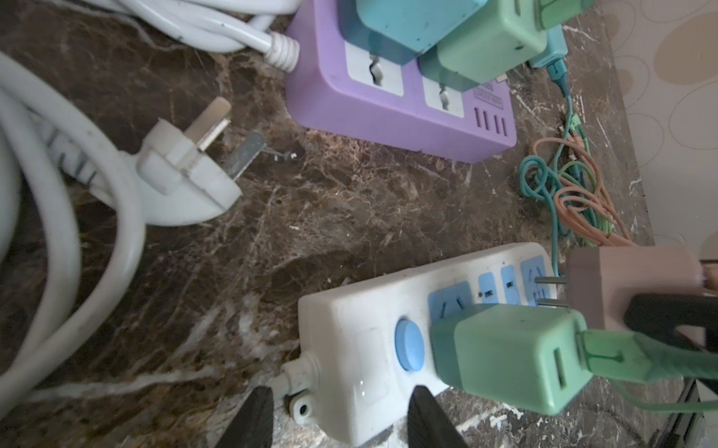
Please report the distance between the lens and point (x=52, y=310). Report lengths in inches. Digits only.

2.8

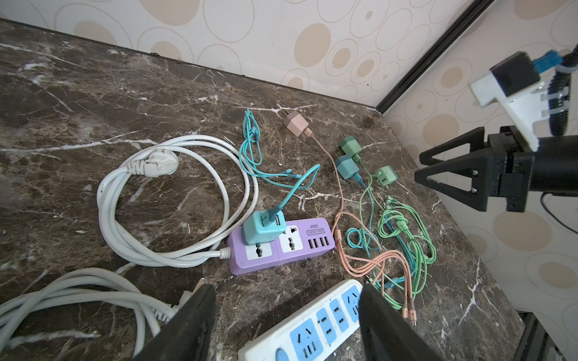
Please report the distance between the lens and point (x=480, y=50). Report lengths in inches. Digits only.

23.3

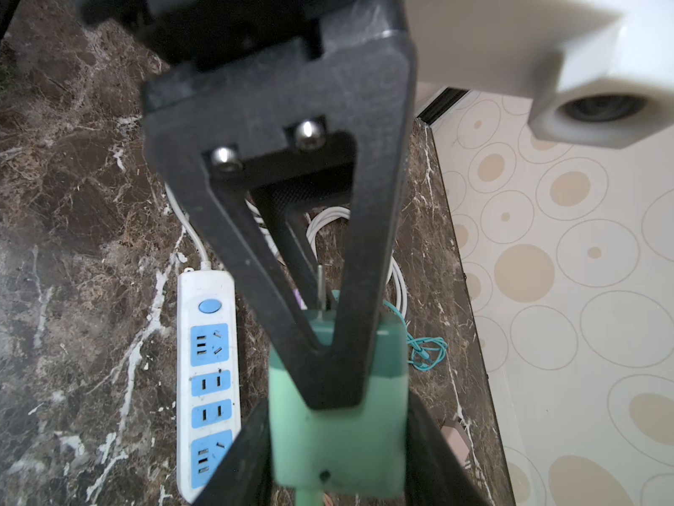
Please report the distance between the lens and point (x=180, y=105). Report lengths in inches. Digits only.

2.5

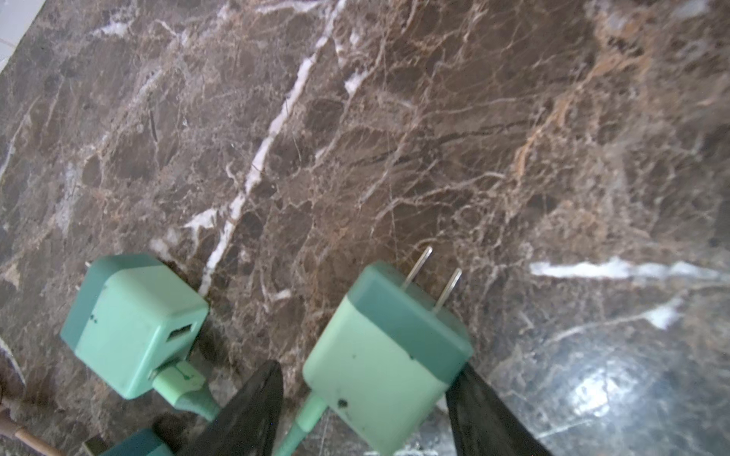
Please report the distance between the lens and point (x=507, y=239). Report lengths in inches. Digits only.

3.8

